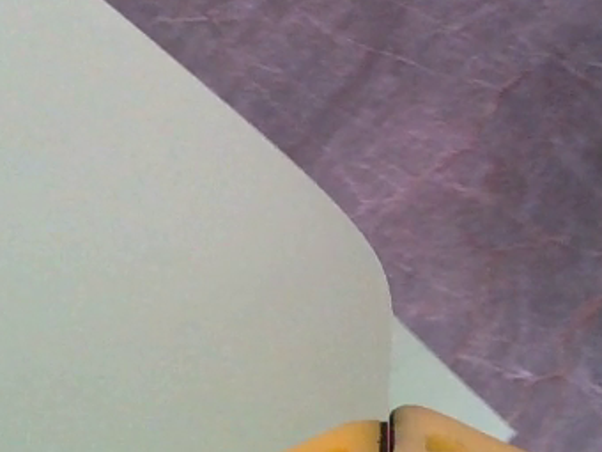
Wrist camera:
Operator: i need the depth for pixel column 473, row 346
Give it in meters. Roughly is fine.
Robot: 0.17 m
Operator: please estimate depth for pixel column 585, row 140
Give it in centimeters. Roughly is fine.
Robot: 19 cm
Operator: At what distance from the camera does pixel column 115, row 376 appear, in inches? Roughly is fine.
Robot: 6 in
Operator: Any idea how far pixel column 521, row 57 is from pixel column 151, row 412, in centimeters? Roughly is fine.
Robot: 14 cm
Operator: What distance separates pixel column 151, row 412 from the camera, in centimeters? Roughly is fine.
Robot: 16 cm
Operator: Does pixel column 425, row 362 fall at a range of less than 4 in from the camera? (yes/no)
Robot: no
